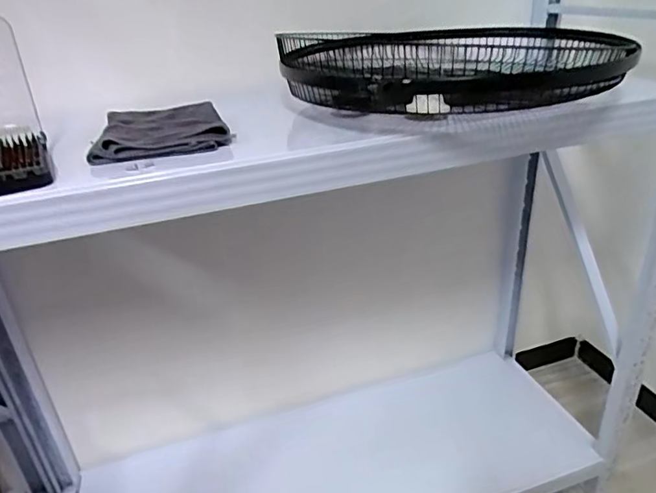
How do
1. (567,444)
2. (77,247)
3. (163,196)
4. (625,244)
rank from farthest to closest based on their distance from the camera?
(625,244)
(567,444)
(77,247)
(163,196)

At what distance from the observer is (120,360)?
115.1cm

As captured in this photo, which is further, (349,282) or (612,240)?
(612,240)

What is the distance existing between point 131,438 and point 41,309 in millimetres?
369

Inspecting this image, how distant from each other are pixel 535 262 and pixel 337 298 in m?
0.568

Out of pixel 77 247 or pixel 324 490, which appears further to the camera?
pixel 324 490

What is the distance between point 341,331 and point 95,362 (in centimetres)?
55.8

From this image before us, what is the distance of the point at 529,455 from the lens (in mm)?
1166

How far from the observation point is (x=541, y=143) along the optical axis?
0.717 meters

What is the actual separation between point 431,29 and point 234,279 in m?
0.639

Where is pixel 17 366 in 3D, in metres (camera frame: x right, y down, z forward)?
(-0.599, 0.231, 1.000)

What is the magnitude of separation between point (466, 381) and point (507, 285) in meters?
0.271

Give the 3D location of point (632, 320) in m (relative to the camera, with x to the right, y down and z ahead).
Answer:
(0.599, 0.145, 1.018)

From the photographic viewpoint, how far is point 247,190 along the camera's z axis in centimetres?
59.2

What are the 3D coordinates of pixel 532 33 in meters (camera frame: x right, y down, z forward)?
(0.377, -0.393, 0.955)

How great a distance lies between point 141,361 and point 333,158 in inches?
30.85

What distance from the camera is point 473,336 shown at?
1.361m

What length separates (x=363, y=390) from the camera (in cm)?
130.2

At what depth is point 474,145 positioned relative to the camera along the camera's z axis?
2.201 feet

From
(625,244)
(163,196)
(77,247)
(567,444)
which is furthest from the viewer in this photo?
(625,244)

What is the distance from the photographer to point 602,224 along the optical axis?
1372 mm

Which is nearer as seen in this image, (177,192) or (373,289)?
(177,192)

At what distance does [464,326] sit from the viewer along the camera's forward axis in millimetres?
1346
